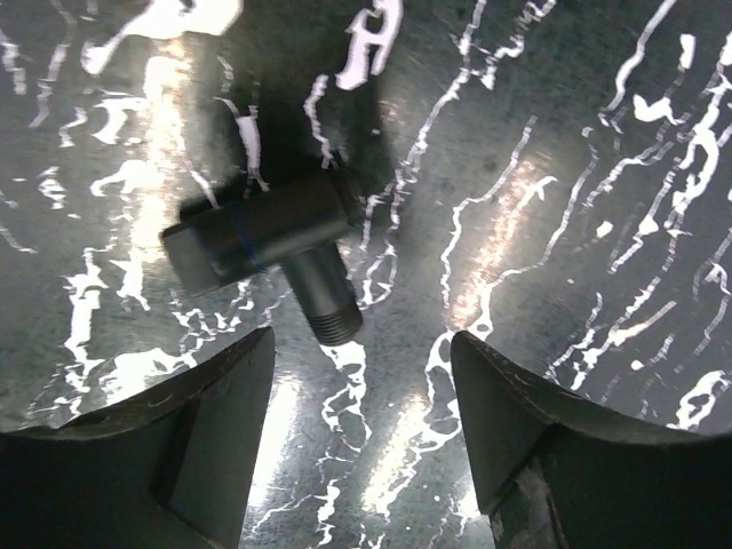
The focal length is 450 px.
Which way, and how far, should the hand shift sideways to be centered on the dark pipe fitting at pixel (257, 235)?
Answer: 3 cm left
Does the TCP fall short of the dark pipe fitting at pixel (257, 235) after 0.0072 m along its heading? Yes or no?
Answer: Yes
